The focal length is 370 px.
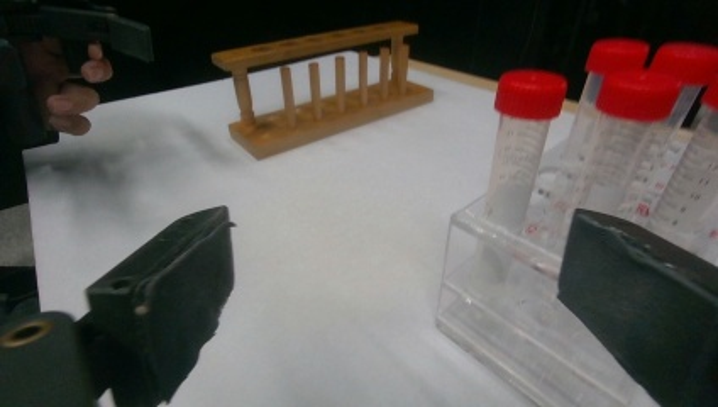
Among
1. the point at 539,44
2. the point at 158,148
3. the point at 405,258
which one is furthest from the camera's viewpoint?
the point at 539,44

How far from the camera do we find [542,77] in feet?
0.393

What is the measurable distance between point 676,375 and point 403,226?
20.1 cm

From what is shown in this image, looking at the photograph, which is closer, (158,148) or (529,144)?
(529,144)

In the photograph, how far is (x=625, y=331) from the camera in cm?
7.2

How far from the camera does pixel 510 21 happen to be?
4.869 feet

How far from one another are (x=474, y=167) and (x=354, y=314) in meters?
0.191

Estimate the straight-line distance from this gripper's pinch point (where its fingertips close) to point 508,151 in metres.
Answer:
0.052

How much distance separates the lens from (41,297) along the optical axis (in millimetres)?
212

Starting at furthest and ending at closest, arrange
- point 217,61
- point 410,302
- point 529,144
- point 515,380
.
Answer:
point 217,61 > point 410,302 > point 515,380 > point 529,144

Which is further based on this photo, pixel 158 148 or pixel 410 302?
pixel 158 148

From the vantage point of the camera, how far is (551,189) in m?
0.173

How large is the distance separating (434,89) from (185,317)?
487 mm

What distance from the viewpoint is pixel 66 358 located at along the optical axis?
0.160 feet

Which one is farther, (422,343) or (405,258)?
(405,258)

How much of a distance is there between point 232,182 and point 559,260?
26.2 centimetres

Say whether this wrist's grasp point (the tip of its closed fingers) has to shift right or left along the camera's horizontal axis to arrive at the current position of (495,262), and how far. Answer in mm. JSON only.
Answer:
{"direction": "right", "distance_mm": 47}

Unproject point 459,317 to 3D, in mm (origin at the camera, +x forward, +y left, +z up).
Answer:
(184, -51, -57)

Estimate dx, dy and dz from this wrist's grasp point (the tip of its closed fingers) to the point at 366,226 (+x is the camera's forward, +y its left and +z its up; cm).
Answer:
(15.1, 0.3, -1.0)

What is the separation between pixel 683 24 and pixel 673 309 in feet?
7.281

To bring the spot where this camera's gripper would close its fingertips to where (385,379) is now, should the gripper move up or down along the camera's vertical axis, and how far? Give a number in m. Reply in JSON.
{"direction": "down", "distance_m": 0.074}

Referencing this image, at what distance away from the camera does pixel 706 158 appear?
0.417 feet

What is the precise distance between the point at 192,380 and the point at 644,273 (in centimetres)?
17.9

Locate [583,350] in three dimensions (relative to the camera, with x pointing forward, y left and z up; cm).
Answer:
(13.8, -8.5, -5.6)

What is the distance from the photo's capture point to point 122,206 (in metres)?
0.288

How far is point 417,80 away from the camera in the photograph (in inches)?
21.10

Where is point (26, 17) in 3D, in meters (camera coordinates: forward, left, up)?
(0.261, 0.237, 0.132)
